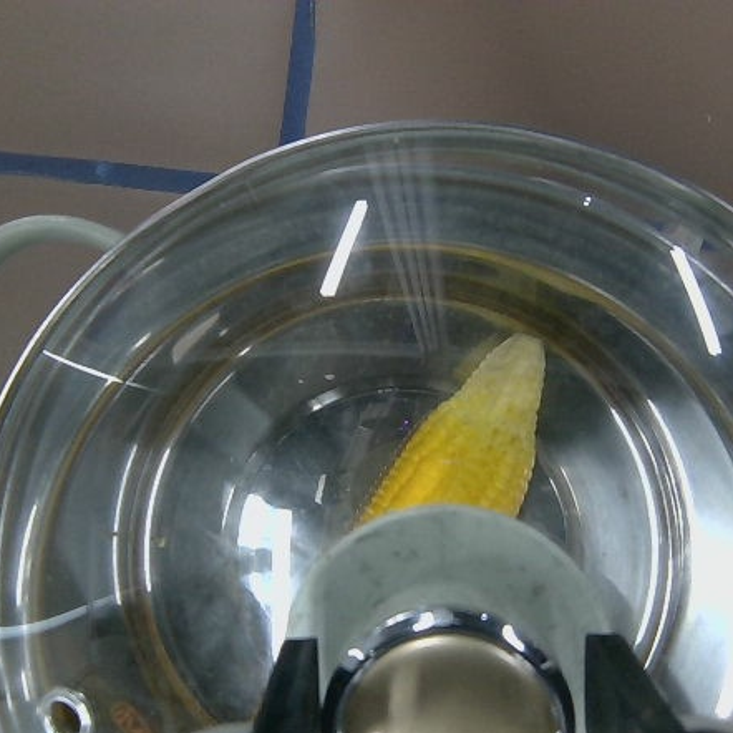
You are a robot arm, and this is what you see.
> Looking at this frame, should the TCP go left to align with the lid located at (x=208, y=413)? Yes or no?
yes
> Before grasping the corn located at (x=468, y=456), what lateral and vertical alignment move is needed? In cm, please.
1.1 cm to the right, then 3.3 cm up
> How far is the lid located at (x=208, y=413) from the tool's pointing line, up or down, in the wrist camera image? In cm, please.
4.4 cm up
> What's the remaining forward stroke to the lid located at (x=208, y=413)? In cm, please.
10.1 cm
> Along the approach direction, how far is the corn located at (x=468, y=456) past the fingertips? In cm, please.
8.0 cm
